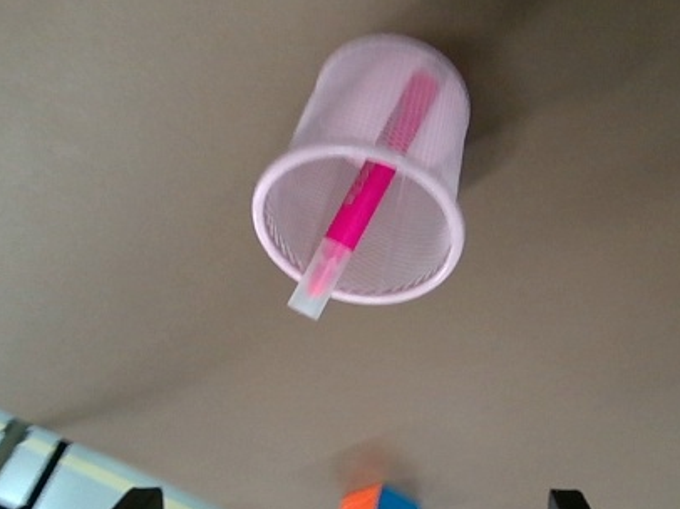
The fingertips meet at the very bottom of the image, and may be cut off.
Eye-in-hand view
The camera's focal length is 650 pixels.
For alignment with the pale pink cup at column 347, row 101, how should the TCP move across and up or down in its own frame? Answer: Move 12 mm left and 118 mm up to align with the pale pink cup at column 347, row 101.
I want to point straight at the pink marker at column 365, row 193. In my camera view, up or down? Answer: Should be up.
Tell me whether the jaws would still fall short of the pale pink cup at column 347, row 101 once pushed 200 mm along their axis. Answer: Nope
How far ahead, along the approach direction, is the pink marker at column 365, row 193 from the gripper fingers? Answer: Around 139 mm to go.
